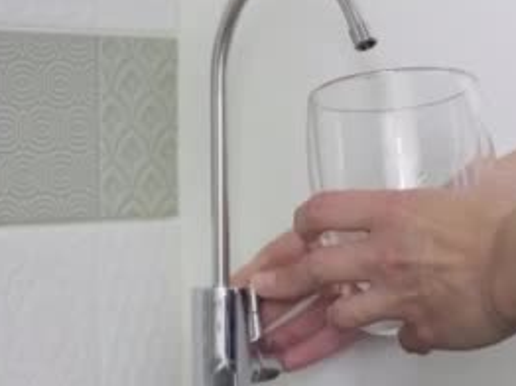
estimated width of the clear drinking glass @ (396,136): 0.09 m
